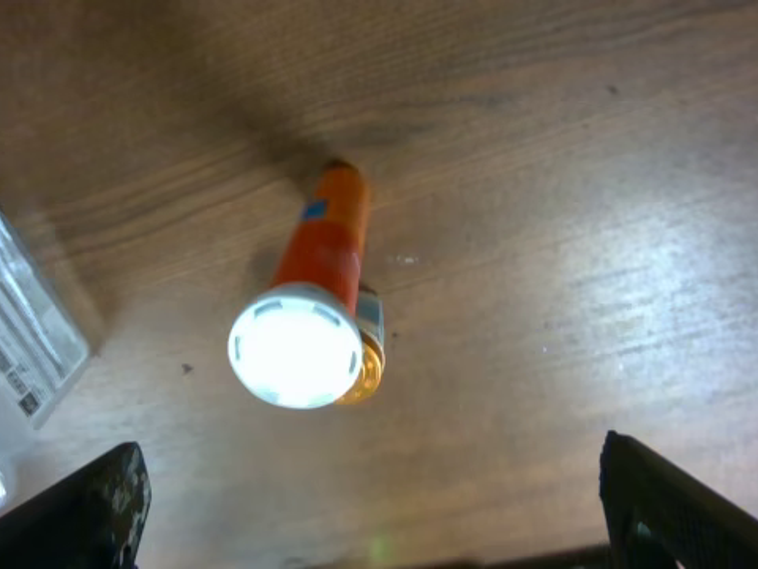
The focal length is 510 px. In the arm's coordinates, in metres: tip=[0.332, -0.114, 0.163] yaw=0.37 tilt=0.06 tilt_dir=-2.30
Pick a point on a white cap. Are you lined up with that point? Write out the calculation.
White cap: at (292, 337)
Spot straight below the gripper: (362, 358)
Gap right in the image: about -0.017 m
Gap up in the image: about 0.007 m
Image right, in the arm's axes = (cos(yaw), sin(yaw)) = (cos(0.37), sin(0.37)) = (0.932, 0.362)
Image up, in the arm's axes = (-sin(yaw), cos(yaw)) = (-0.362, 0.932)
Move = gap right * image right + gap up * image up = -0.017 * (0.932, 0.362) + 0.007 * (-0.362, 0.932) = (-0.018, 0.000) m
New position = tip + move = (0.332, -0.114) + (-0.018, 0.000) = (0.314, -0.114) m
Length of the move = sqrt((-0.018)^2 + 0.000^2) = 0.018 m
Lined up (within 0.02 m)? 0.018 < 0.02, so yes
